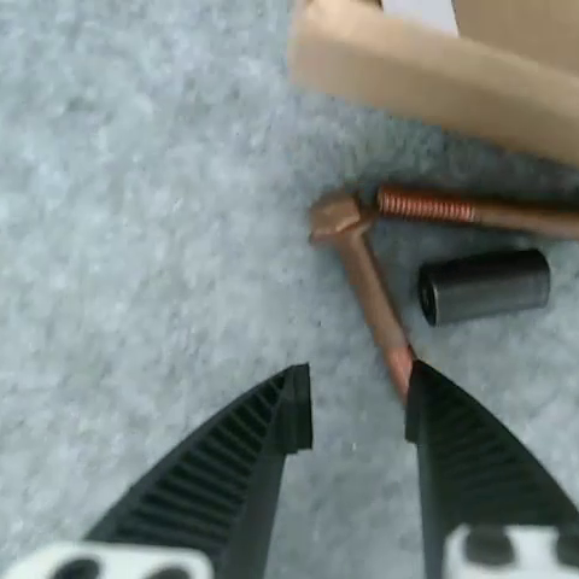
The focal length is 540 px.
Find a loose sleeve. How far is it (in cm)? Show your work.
Location: (484, 286)
Edges: (419, 297), (551, 273)
Apparent span = √((551 - 419)² + (297 - 273)²) = 134 px
Physical span ≈ 3.7 cm
Depth = focal length × physical span / apparent span = 540 × 3.7 / 134 = 14.9 cm
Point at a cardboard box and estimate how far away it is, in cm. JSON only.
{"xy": [502, 101], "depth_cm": 9.8}
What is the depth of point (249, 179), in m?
0.152
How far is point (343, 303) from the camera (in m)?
0.164
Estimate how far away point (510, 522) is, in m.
0.081
